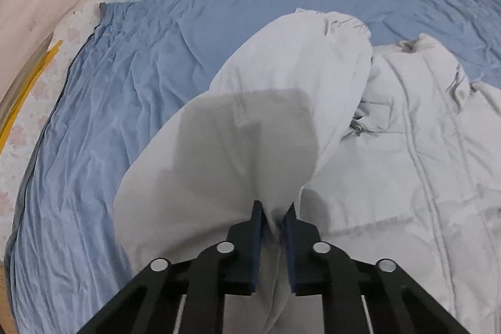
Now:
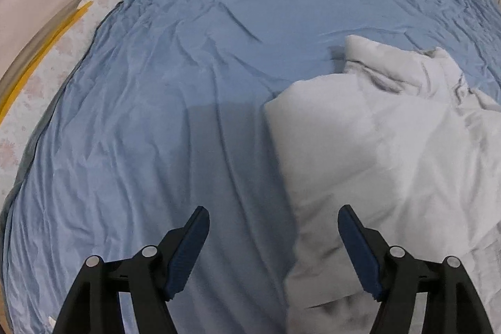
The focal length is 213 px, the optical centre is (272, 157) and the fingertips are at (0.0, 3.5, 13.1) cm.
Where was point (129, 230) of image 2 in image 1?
[92, 283]
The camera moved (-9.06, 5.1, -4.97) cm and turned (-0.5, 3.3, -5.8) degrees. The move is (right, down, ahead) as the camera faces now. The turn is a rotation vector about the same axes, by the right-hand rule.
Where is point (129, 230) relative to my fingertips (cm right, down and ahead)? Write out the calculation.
Match in image 1: (92, 283)
Lens distortion: too large to triangulate
Estimated depth ≈ 19.6 cm
Right of the camera ≈ -16.7 cm
Down from the camera ≈ 8.5 cm
From the fingertips = (right, down, depth) - fingertips = (-16.7, 8.5, 19.6) - (0.0, 3.5, 13.1) = (-16.7, 5.0, 6.5) cm
Would closing now pinch that exact spot? no
